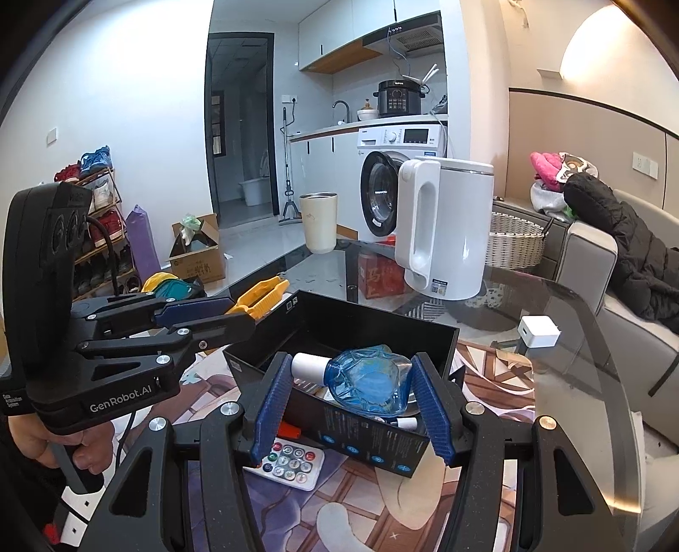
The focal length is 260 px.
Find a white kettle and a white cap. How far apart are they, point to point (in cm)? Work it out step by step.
White kettle: at (444, 207), depth ~ 34.6 cm
White cap: at (307, 367), depth ~ 11.3 cm
Gap in the image plane ~ 22.0 cm
Depth gap = 34.6 - 11.3 = 23.3 cm
Straight-line distance = sqrt(gap in the image plane**2 + depth gap**2) = sqrt(22.0**2 + 23.3**2) = 32.0 cm
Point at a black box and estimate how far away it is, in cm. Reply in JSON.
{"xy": [314, 325], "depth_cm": 29.8}
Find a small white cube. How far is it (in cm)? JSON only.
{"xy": [536, 330], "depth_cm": 29.0}
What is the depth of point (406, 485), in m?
0.16
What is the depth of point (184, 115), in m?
1.13
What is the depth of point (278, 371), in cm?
10.1
